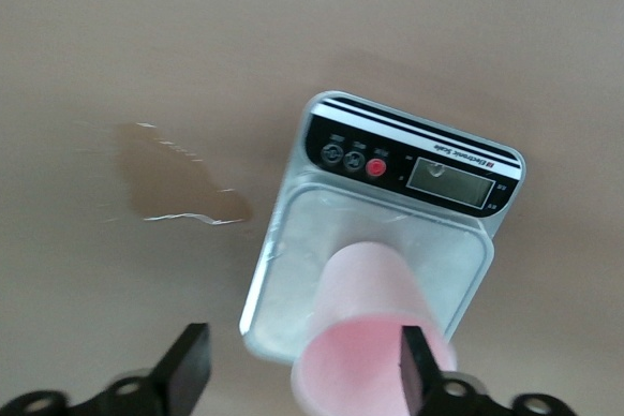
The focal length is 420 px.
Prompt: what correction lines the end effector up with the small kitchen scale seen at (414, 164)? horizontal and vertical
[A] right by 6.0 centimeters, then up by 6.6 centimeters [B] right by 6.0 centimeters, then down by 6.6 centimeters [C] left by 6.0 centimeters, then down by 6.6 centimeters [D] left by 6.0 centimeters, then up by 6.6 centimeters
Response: [A] right by 6.0 centimeters, then up by 6.6 centimeters

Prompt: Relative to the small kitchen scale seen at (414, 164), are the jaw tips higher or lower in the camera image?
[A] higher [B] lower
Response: [B] lower

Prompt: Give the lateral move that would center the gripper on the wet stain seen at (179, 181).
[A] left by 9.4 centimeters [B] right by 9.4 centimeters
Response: [A] left by 9.4 centimeters

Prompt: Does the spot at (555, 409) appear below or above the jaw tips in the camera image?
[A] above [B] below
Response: [B] below

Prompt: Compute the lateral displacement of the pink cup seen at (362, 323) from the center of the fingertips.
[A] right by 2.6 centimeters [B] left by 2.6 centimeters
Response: [A] right by 2.6 centimeters

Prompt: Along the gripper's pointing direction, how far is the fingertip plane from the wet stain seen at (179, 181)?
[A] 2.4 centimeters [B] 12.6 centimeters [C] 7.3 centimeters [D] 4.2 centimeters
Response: [B] 12.6 centimeters

